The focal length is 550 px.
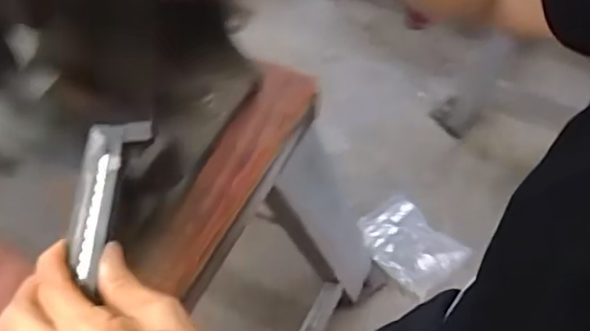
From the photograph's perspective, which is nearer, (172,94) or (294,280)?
(172,94)

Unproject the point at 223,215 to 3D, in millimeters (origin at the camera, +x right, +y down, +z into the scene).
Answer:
(-66, 47, 509)

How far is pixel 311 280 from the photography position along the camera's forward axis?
122.6 cm

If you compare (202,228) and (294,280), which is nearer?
(202,228)

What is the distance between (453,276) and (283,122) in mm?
738

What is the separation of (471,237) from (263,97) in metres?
0.799

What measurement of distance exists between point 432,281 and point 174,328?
0.942 meters

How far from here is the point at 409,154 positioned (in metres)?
1.354

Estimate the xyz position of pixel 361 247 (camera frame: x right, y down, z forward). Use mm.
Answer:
(146, 178, 1200)

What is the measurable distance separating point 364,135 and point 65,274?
3.758ft

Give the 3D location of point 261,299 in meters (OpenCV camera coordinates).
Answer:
(-0.071, 0.288, 1.181)

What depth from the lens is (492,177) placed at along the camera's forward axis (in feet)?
4.195

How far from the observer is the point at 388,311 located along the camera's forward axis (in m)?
1.118

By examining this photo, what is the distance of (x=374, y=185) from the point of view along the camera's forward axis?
4.207 feet

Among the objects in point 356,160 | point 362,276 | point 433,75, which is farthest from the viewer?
point 433,75

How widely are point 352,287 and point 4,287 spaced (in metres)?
0.824

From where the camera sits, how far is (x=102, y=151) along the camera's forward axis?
34.6cm

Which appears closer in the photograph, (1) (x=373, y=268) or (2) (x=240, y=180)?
(2) (x=240, y=180)

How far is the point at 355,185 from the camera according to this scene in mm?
1288

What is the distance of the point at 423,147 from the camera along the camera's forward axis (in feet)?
4.394

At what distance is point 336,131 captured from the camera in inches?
55.13

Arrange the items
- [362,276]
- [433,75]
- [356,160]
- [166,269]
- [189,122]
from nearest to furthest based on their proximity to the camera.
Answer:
1. [166,269]
2. [189,122]
3. [362,276]
4. [356,160]
5. [433,75]

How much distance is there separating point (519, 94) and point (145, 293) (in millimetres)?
1269
